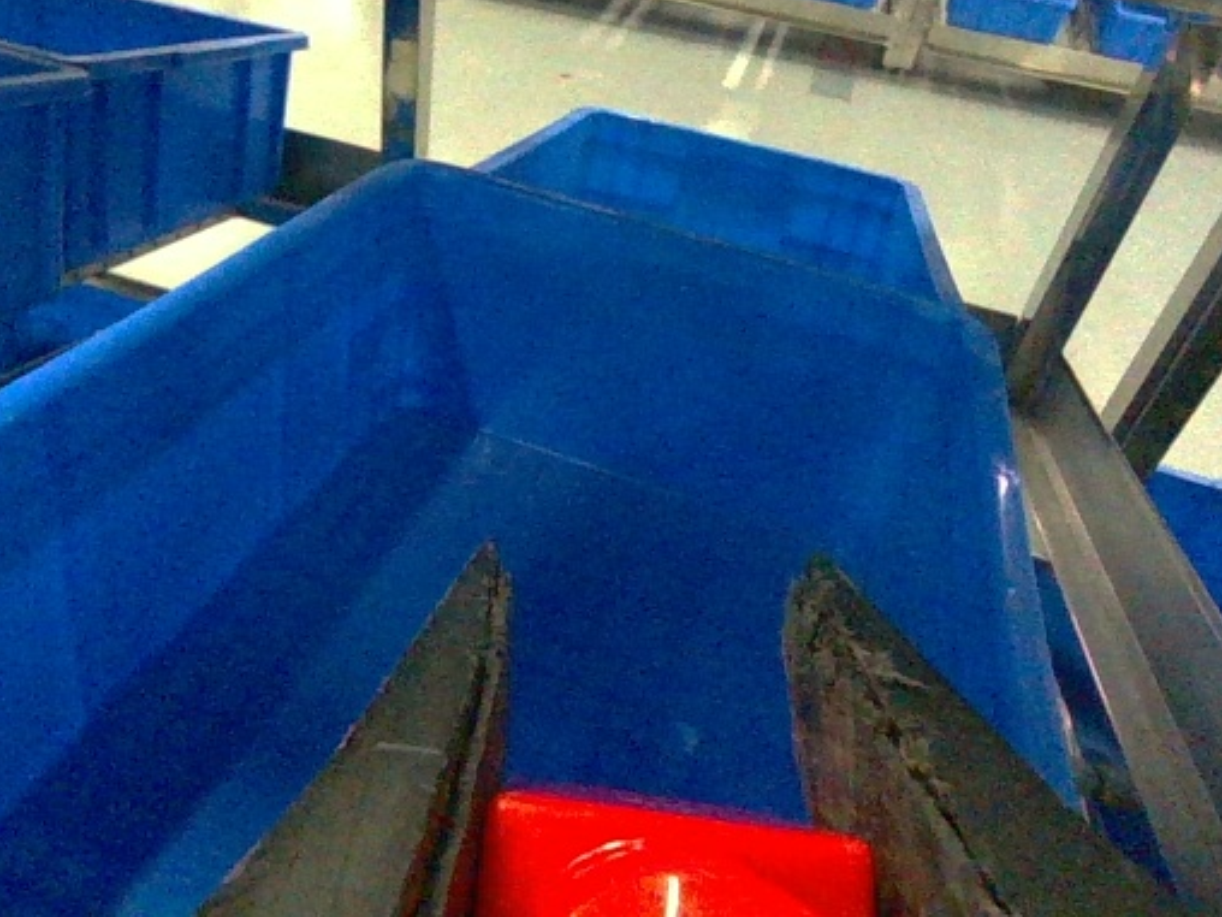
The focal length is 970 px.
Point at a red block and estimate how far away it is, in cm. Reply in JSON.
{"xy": [677, 858], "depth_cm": 6.8}
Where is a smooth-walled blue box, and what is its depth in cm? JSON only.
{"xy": [258, 533], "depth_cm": 47.9}
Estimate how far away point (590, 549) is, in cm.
53.6
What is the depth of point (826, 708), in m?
0.085
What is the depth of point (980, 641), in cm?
31.9
